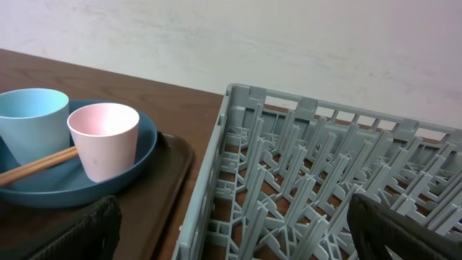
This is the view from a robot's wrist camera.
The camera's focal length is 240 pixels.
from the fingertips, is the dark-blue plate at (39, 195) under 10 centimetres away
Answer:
no
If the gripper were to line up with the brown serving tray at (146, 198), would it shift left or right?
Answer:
left
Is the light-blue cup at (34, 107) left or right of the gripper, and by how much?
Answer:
left by 25.2 centimetres
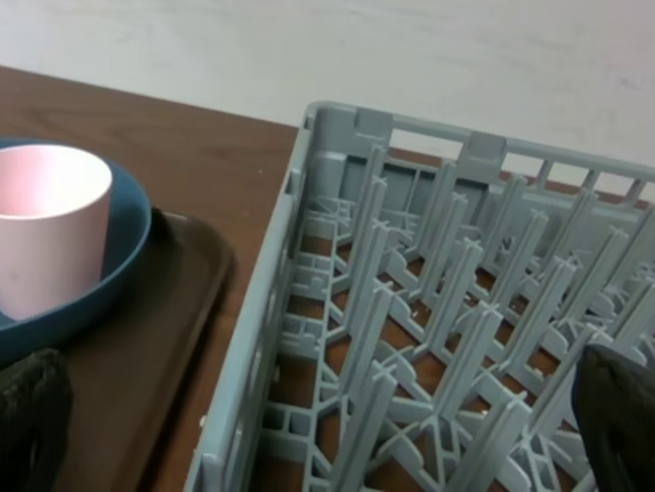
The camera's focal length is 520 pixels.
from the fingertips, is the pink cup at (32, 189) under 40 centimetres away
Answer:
yes
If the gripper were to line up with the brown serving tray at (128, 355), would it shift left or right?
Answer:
left
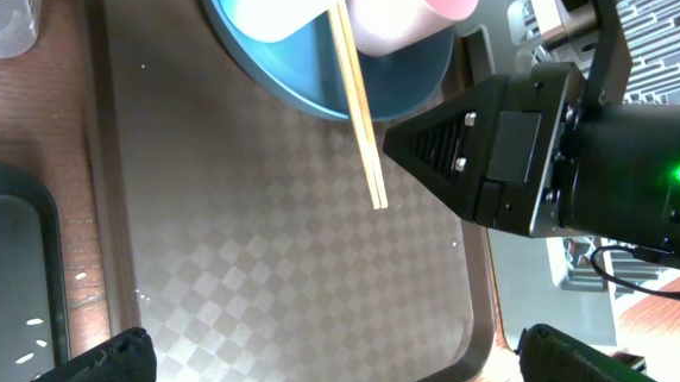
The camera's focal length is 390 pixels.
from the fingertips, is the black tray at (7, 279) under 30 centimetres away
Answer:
yes
